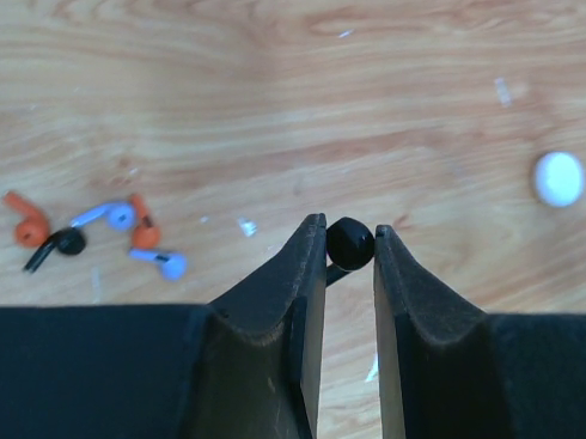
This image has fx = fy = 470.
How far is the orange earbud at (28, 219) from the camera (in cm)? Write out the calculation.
True size ≈ 2.9 cm
Edge pixels: (21, 196), (36, 246)
Size in pixels = sqrt((36 - 21)^2 + (246 - 196)^2) = 52 px
Depth = focal length * true size / size in pixels = 470 * 2.9 / 52 = 26.2 cm
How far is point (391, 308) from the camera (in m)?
0.08
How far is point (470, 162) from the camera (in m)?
0.39
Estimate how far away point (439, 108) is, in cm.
38.4
